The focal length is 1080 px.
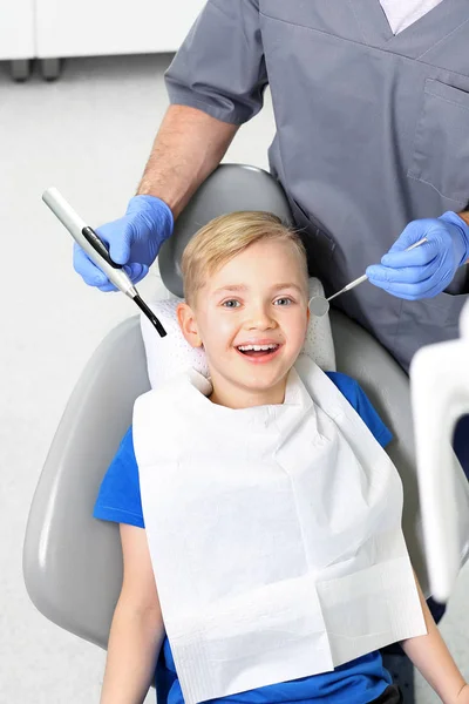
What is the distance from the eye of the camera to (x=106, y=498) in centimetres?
147

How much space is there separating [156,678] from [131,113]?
2317mm

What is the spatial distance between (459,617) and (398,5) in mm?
1120

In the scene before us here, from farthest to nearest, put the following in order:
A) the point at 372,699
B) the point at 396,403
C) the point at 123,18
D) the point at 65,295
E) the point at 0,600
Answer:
the point at 123,18 > the point at 65,295 > the point at 0,600 > the point at 396,403 > the point at 372,699

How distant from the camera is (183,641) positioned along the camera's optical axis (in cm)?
140

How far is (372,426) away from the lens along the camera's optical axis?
5.33ft

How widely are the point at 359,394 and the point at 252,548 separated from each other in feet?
1.06

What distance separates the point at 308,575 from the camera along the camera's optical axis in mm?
1436

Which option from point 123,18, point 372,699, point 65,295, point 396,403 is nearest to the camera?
point 372,699

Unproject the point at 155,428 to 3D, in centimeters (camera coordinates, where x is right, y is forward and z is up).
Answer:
(-11, 149, -11)

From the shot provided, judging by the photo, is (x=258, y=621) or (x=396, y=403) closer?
(x=258, y=621)

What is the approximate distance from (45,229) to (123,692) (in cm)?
175

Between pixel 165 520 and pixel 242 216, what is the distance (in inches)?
17.7

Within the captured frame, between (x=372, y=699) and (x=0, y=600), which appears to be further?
(x=0, y=600)

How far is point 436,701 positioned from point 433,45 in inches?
42.7

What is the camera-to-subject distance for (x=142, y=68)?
3730mm

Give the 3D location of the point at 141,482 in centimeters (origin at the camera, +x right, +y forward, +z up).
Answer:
(-12, 145, -17)

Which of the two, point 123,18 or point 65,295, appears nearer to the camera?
point 65,295

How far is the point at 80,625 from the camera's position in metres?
1.43

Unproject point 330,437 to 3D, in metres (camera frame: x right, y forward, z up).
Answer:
(0.13, 1.52, -0.12)

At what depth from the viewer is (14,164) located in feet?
10.3

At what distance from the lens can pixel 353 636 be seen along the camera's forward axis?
144 cm

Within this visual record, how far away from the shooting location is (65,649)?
1.96 m
